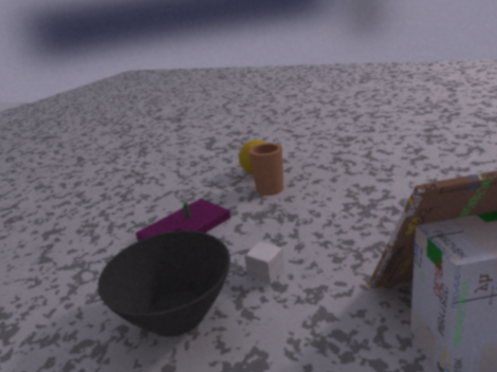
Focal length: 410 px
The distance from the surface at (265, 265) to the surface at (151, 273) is 9 cm.
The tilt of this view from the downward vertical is 64°.
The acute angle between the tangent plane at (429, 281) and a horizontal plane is 90°.
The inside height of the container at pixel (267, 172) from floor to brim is 4 cm.
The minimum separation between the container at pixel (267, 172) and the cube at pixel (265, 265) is 12 cm.
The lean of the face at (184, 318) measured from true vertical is 28°.
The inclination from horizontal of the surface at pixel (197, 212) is 0°.
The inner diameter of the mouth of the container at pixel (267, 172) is 3 cm.
